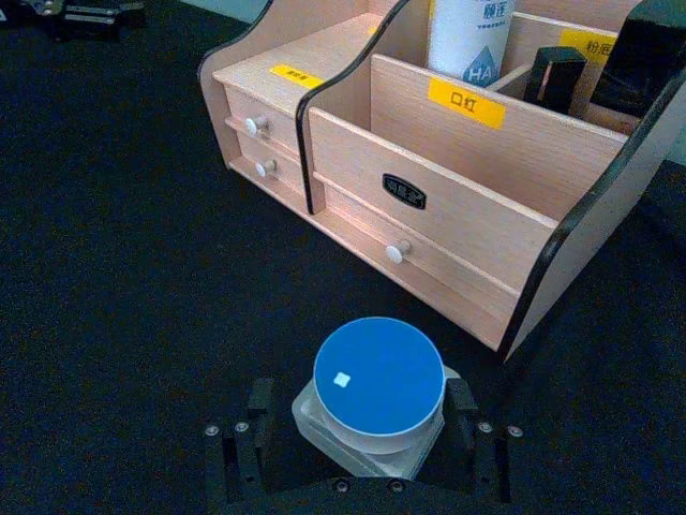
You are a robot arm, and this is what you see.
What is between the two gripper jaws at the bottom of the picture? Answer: A round container with a blue top, on a pale base
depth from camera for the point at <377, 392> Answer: Approx. 16.3 centimeters
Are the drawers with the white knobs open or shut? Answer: Shut
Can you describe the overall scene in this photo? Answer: A light wooden desktop organizer with small drawers and open compartments stands on a black cloth, holding a white bottle and some dark items. In front of it, a round container with a blue top sits on a pale, squarish base between the dark jaws of a gripper. Yellow labels with Chinese characters are stuck on the organizer.
